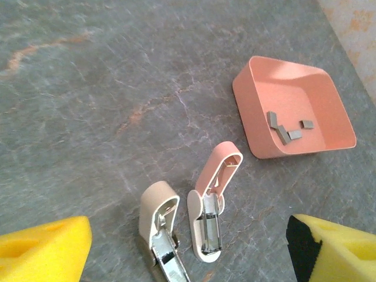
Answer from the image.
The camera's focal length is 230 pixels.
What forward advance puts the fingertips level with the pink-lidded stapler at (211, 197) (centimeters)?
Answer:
10.6 centimeters forward.
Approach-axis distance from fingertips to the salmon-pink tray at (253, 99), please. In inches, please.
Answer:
Looks like 7.9 inches.
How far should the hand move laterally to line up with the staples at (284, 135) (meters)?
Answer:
About 0.133 meters to the right, I think.
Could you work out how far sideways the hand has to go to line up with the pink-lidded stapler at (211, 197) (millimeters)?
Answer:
Roughly 22 millimeters to the right for the pink-lidded stapler at (211, 197).
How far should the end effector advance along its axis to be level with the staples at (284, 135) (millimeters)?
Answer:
226 millimeters in the pointing direction.
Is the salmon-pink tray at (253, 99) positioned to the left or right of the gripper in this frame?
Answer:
The answer is right.
